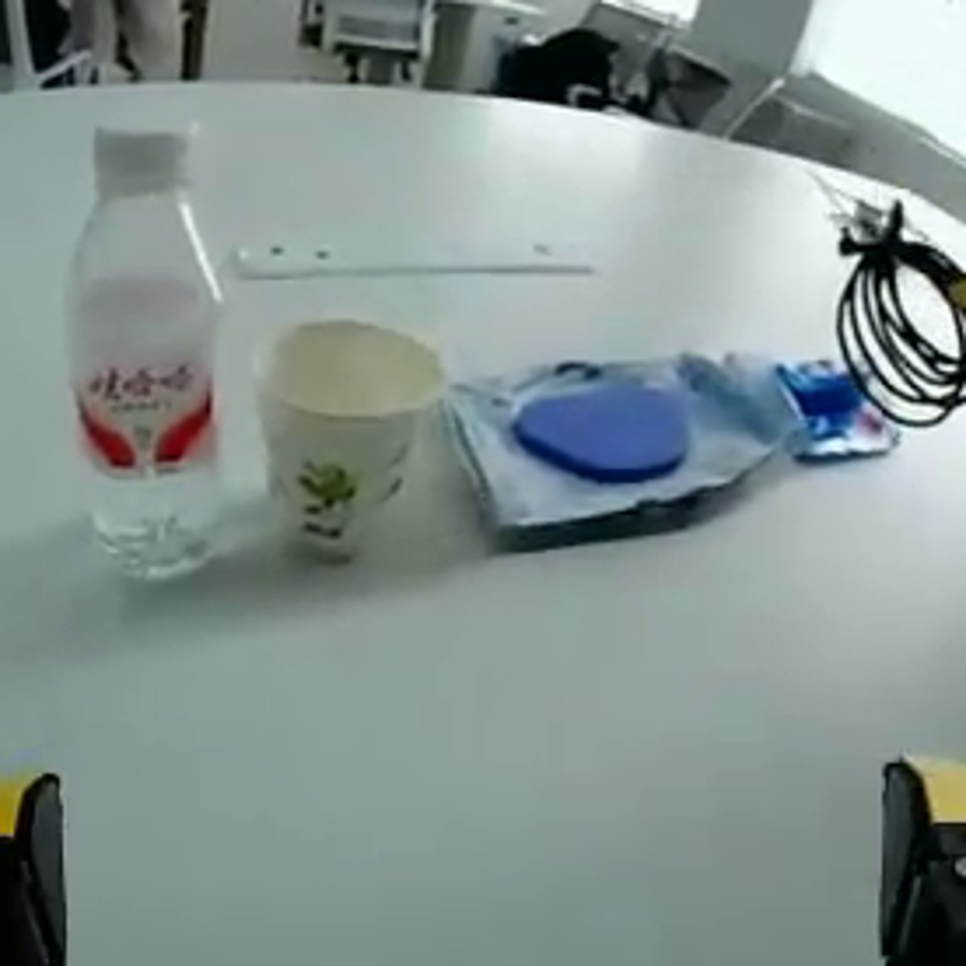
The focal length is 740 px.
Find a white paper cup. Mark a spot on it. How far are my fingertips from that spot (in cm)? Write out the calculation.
Where the fingertips would meet: at (436, 749), depth: about 12.4 cm
White paper cup: at (351, 390), depth: about 29.9 cm
Forward = object depth - fingertip depth = 29.9 - 12.4 = 17.5 cm
Right of the fingertips: about -3.8 cm
Down from the fingertips: about -8.0 cm
Total distance = sqrt(forward^2 + right^2 + down^2) = sqrt(17.5^2 + (-3.8)^2 + (-8.0)^2) = 19.6 cm
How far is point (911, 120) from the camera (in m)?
2.02
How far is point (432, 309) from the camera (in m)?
0.49
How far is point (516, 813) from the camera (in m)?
0.24
